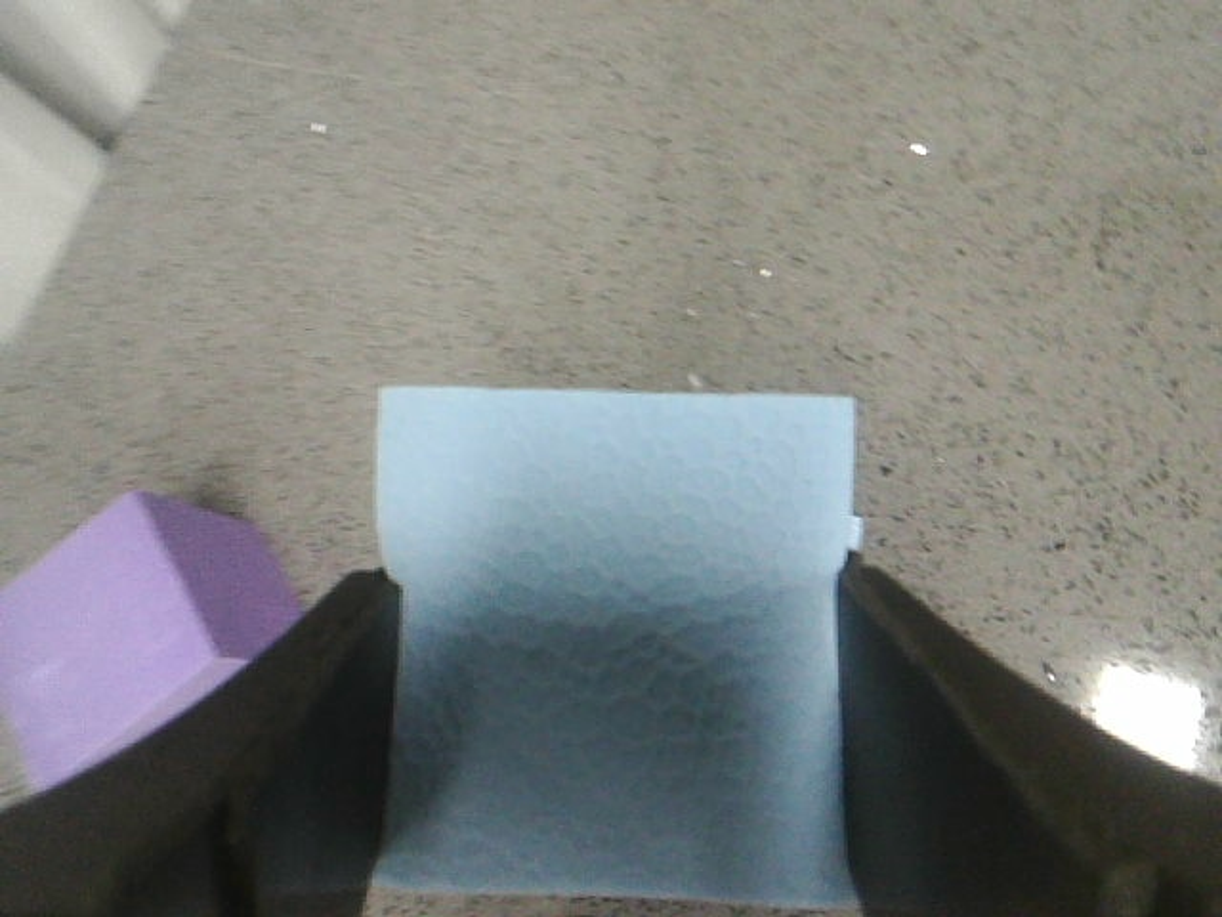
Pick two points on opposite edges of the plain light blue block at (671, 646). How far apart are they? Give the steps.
True span ≈ 5.1 cm
Edge pixels: (403, 646), (835, 646)
Apparent span = 835 - 403 = 432 px
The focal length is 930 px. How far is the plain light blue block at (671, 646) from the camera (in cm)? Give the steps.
Depth = focal length * true span / apparent span = 930 * 5.1 / 432 = 11.0 cm
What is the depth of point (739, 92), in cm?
33.4
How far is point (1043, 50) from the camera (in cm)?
31.1
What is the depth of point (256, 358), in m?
0.347
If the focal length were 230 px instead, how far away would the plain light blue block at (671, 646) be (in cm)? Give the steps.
Depth = focal length * true span / apparent span = 230 * 5.1 / 432 = 2.7 cm
